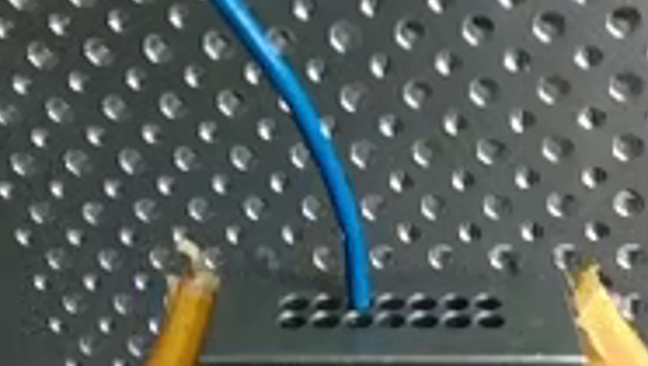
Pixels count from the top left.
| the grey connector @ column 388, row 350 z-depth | 110 mm |
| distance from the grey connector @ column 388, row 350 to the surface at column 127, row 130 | 248 mm |
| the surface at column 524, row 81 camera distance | 303 mm |
